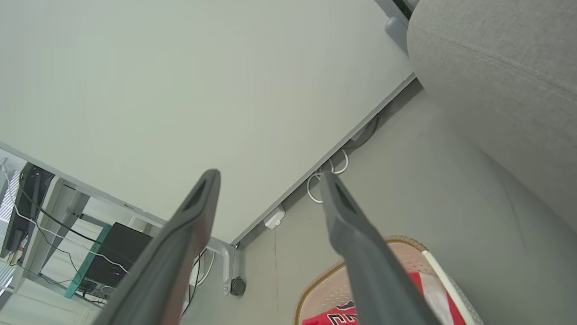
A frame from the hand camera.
- what's the real distance the surface at (370, 110) to the surface at (29, 181)
Measure in cm.
- Roughly 117.0 cm in a straight line.
- From where the camera sits, does the surface at (331, 199) lie nearer than the surface at (156, 176)? Return a boolean.
- True
- distance camera the surface at (136, 64)
Measure in cm.
- 62.0 cm or so.
- Please determine how far apart the surface at (156, 176) and the surface at (319, 128) are. Measure in cm.
- That's roughly 56.1 cm.
- Between the surface at (24, 52) and the surface at (331, 199), what's the distance (cm)?
- My estimate is 87.6 cm.
- how far away is the surface at (29, 181) from the camera in this shot
Measure in cm.
- The camera is 78.2 cm from the surface at (29, 181).
- distance from camera to the surface at (370, 110) (cm)?
- 78.4 cm, roughly.
- distance from camera to the surface at (24, 52) (cm)?
- About 56.1 cm from the camera.
